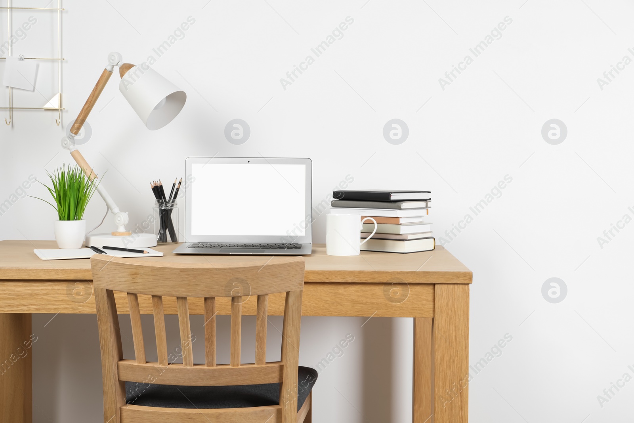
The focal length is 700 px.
the desk lamp at (151, 113) how wide
Answer:
around 0.25 metres
the laptop at (247, 205) how wide
Answer:
around 0.33 metres
Decide: the notepad at (90, 253) or the black hardcover book at (382, 194), larger in actual size.
Answer:
the notepad
Using depth, how far is the black hardcover book at (382, 194) from the notepad at (90, 253)?
Answer:
around 0.72 metres
the black hardcover book at (382, 194) or the black chair seat cushion at (215, 393) nearer to camera
Answer:
the black chair seat cushion
Tell me how long the black chair seat cushion at (215, 393) is, end to end.
Answer:
around 0.38 metres
